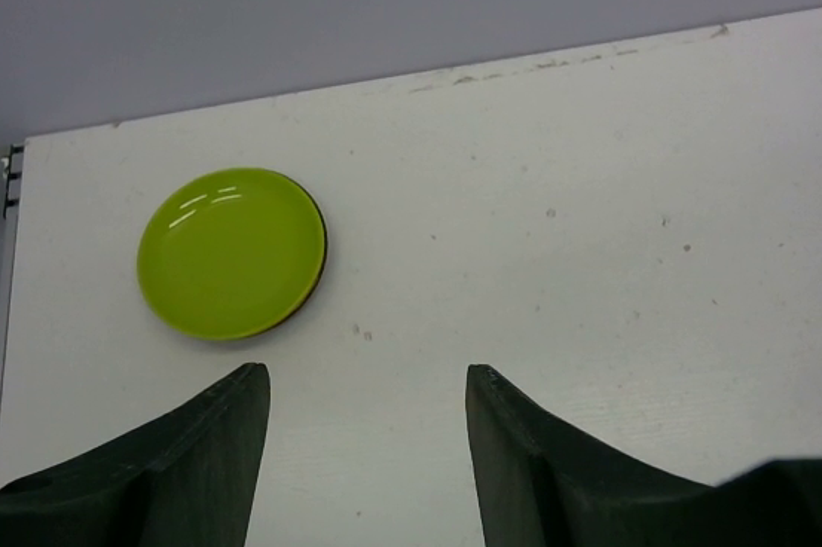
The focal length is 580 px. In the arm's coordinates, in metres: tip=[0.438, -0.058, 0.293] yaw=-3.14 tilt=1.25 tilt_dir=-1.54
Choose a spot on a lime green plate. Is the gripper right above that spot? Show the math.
Lime green plate: pixel (232, 253)
Where the gripper would land: (418, 476)
Error right in the image: about -0.147 m
Error up in the image: about 0.174 m
Image right, in the arm's axes = (cos(yaw), sin(yaw)) = (cos(-3.14), sin(-3.14)) = (-1.000, -0.002)
Image up, in the arm's axes = (-sin(yaw), cos(yaw)) = (0.002, -1.000)
Move = error right * image right + error up * image up = -0.147 * (-1.000, -0.002) + 0.174 * (0.002, -1.000) = (0.147, -0.174) m
Goal = tip + move = (0.438, -0.058) + (0.147, -0.174) = (0.585, -0.232) m
Distance to move = sqrt(0.147^2 + (-0.174)^2) = 0.228 m
Lined up (within 0.02 m)? 0.228 >= 0.02, so no
